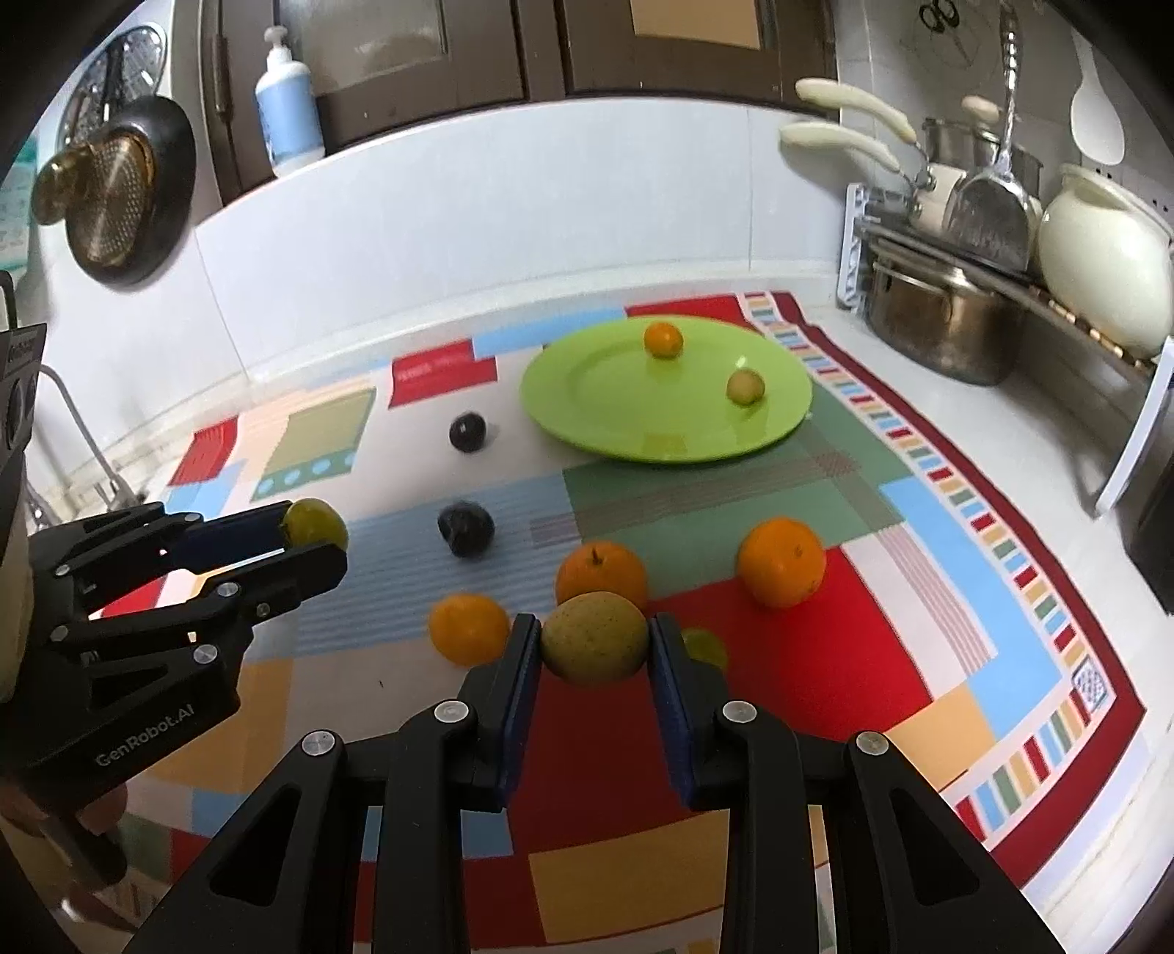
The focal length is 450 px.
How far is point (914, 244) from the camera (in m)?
0.30
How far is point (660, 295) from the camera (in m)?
0.43
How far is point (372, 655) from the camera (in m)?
0.20
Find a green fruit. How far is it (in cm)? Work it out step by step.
Pixel: (596, 637)
Endpoints: (587, 593), (602, 684)
Apparent size = √((602 − 587)² + (684 − 593)²) = 92 px
True size ≈ 2.4 cm
Distance from the camera = focal length × true size / apparent size = 450 × 2.4 / 92 = 11.7 cm
